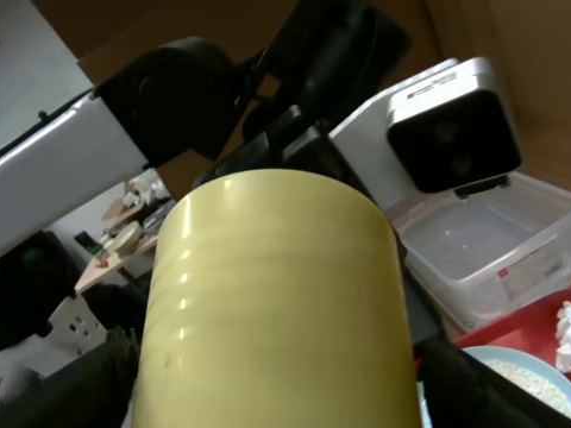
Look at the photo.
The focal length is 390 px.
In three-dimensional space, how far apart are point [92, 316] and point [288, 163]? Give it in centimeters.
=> 30.9 centimeters
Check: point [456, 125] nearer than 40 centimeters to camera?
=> yes
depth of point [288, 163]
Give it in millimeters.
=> 154 millimeters
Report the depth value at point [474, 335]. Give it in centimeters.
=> 49.2 centimeters
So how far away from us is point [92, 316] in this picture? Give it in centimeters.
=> 36.9 centimeters
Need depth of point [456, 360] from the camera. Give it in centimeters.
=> 7.9 centimeters
